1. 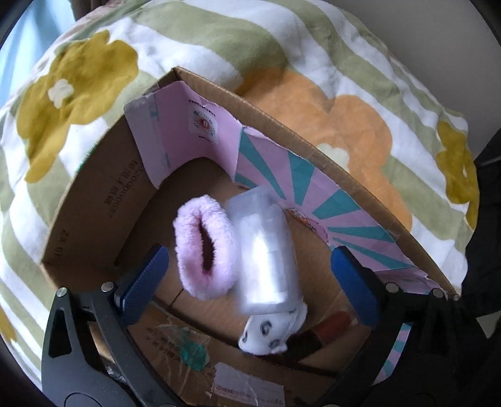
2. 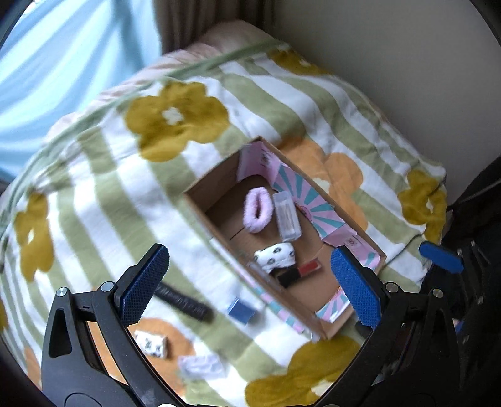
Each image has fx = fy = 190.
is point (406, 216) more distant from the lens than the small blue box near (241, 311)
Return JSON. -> {"answer": true}
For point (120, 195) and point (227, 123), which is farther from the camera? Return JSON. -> {"answer": "point (227, 123)"}
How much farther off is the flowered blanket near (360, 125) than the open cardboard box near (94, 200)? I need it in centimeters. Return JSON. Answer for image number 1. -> {"answer_cm": 11.4}
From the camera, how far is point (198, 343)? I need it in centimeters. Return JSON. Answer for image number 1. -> {"answer_cm": 12.6}
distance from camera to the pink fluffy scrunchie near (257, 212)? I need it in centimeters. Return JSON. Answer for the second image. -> {"answer_cm": 37.3}
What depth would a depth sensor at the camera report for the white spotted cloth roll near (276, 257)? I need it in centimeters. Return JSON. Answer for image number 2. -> {"answer_cm": 35.6}
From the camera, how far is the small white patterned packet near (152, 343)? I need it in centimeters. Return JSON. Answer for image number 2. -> {"answer_cm": 26.4}
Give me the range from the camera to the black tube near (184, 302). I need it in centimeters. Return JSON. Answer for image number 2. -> {"answer_cm": 31.3}
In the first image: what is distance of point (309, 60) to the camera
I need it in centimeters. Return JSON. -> {"answer_cm": 21.0}
